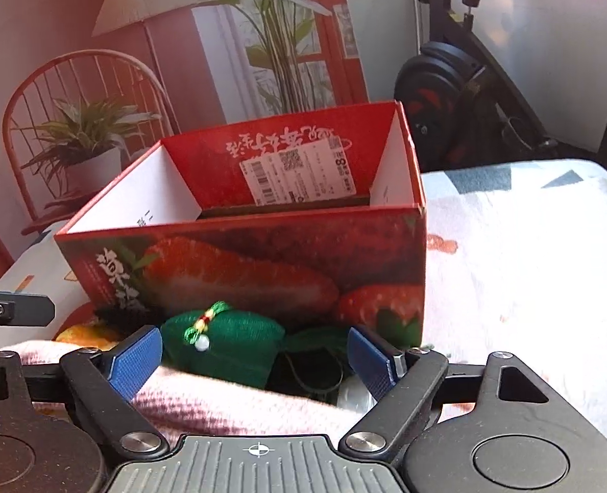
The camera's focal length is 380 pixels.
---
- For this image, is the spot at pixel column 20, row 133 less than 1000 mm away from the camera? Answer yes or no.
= yes
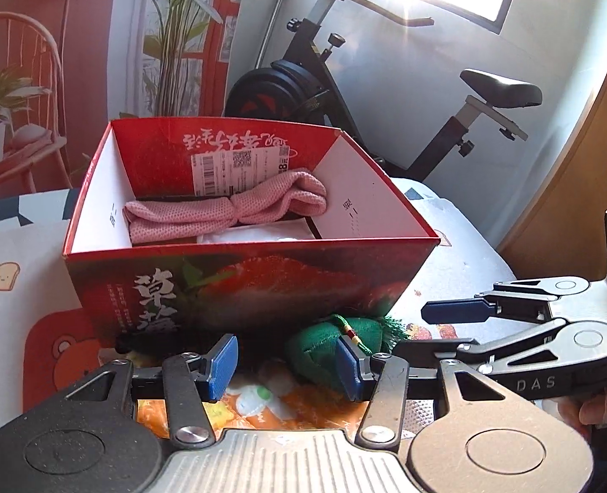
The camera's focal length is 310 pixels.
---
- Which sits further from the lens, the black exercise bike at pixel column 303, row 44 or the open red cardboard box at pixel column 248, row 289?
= black exercise bike
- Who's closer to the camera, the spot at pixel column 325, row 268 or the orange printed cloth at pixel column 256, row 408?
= orange printed cloth at pixel column 256, row 408
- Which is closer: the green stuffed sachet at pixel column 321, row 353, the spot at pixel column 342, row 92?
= green stuffed sachet at pixel column 321, row 353
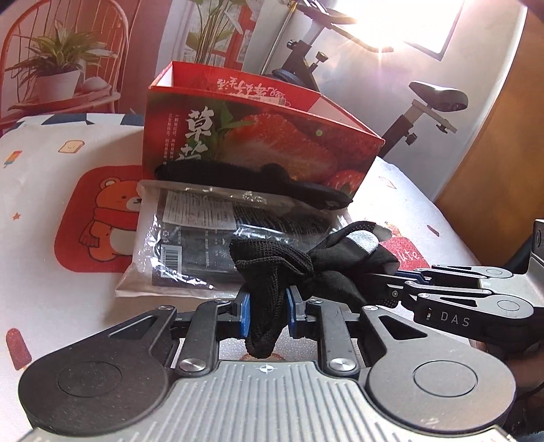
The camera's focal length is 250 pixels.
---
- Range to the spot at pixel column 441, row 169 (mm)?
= 868
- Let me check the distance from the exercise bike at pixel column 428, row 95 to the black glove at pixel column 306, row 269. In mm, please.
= 936
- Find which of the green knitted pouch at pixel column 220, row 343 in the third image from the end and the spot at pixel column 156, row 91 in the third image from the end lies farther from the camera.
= spot at pixel column 156, row 91 in the third image from the end
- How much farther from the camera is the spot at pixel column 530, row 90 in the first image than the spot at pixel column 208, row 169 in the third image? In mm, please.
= 713
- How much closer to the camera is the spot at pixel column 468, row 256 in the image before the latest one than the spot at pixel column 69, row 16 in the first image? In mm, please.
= 83
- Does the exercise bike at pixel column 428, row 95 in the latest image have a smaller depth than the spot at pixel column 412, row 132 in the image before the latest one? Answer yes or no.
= yes
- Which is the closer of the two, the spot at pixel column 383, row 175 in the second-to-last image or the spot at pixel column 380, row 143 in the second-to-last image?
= spot at pixel column 383, row 175 in the second-to-last image
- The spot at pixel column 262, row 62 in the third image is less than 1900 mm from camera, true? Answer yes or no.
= yes
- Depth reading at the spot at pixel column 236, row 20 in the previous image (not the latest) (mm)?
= 727
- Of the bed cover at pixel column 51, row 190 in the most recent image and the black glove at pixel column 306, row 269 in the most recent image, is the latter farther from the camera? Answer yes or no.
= no
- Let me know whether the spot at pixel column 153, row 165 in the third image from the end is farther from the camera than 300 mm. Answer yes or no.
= yes
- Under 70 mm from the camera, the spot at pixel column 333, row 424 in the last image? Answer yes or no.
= yes
